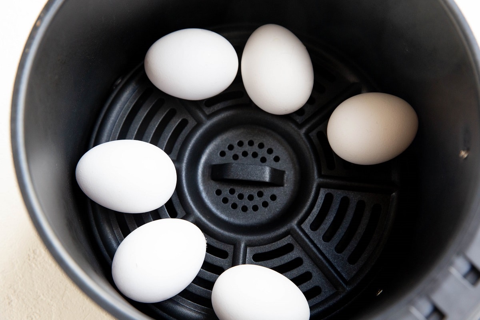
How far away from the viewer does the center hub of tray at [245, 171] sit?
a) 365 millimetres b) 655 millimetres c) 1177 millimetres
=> a
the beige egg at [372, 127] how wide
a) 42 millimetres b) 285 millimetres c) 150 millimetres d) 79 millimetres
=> a
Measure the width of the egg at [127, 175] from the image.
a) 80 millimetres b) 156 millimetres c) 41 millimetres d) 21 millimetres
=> c
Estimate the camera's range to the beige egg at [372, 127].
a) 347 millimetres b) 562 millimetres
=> a
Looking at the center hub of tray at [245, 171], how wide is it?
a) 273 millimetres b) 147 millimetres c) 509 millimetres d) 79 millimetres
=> d
